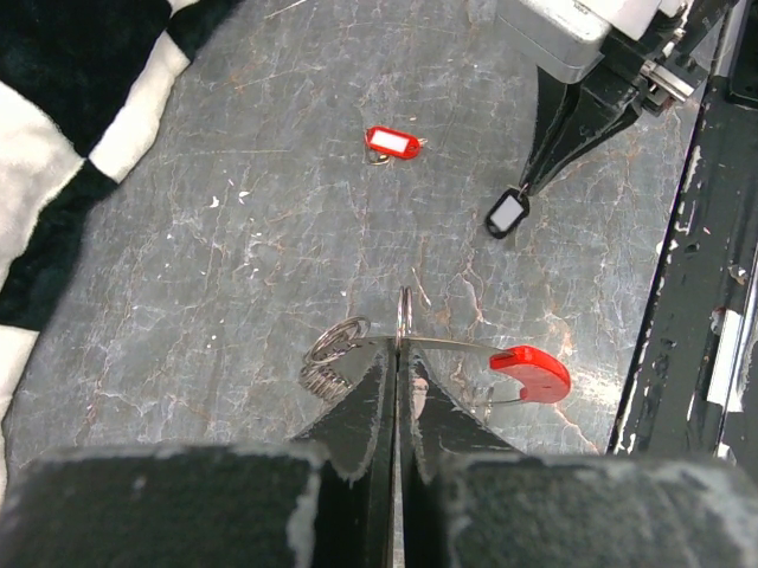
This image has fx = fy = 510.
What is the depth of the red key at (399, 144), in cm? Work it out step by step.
Physical size ~ 4.6 cm
Endpoints: (367, 135), (418, 150)
Size in the image = sqrt((418 - 367)**2 + (150 - 135)**2) = 53 px
Depth = focal length * physical size / size in the image = 510 * 4.6 / 53 = 44.3 cm
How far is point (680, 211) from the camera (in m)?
0.394
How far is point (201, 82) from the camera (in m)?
0.478
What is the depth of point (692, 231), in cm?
38.7
